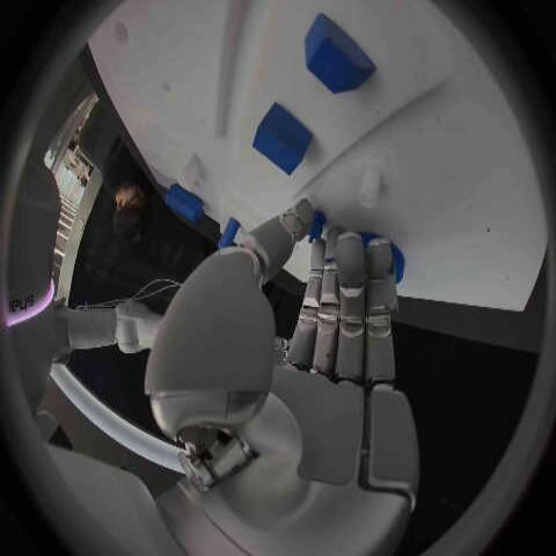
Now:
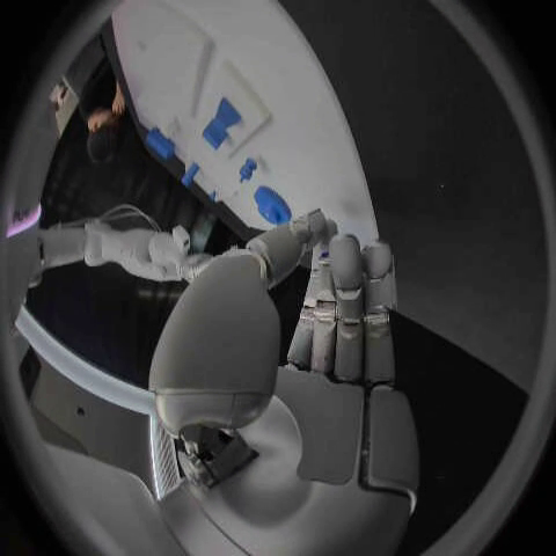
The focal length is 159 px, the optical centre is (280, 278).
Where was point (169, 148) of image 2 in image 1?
[196, 206]
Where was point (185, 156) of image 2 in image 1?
[219, 213]
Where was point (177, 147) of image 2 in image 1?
[206, 203]
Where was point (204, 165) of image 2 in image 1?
[247, 218]
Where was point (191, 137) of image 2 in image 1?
[224, 178]
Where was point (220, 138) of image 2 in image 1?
[298, 141]
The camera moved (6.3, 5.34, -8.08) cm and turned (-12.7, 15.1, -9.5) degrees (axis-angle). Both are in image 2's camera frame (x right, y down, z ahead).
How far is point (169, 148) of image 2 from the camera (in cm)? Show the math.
In image 1: (196, 206)
Lens distortion: too large to triangulate
Depth by eye ≈ 24.0 cm
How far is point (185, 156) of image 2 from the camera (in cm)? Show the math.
In image 1: (219, 213)
Lens distortion: too large to triangulate
Depth by eye ≈ 26.9 cm
